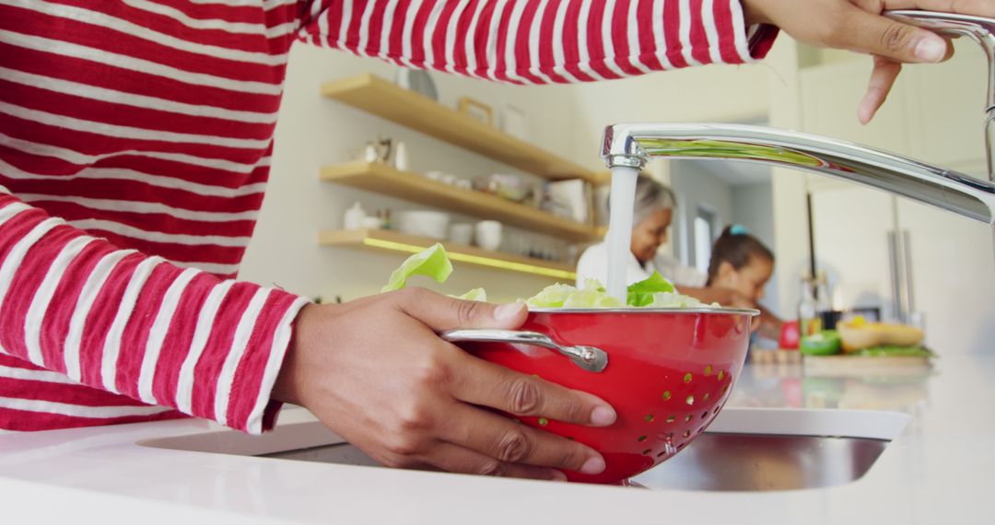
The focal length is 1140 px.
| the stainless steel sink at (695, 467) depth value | 64.5 cm |
